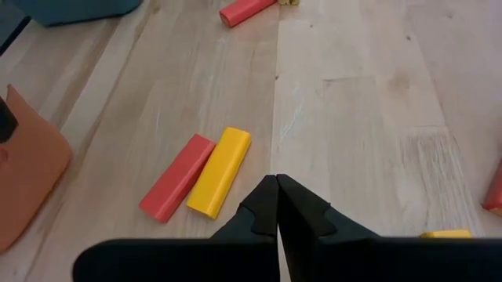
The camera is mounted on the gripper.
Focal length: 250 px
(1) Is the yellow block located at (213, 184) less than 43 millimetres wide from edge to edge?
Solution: yes
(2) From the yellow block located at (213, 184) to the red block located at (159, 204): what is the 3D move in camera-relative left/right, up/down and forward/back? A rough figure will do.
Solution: 42 millimetres left, 16 millimetres down and 1 millimetre forward
